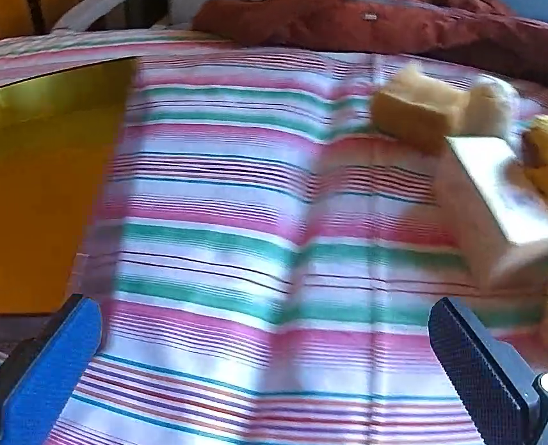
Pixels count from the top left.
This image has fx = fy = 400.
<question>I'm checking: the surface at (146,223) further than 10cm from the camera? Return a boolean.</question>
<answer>true</answer>
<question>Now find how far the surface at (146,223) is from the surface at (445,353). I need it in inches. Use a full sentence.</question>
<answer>The distance from the surface at (445,353) to the surface at (146,223) is 9.0in.</answer>
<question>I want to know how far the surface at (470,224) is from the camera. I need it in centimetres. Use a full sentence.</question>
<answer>Along the camera's viewing axis, the surface at (470,224) is 23.9cm out.</answer>
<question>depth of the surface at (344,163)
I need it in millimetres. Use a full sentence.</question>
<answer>The range from the camera to the surface at (344,163) is 311mm.</answer>
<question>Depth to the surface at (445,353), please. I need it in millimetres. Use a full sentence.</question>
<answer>The depth of the surface at (445,353) is 97mm.</answer>
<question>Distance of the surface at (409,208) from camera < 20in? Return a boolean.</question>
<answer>true</answer>
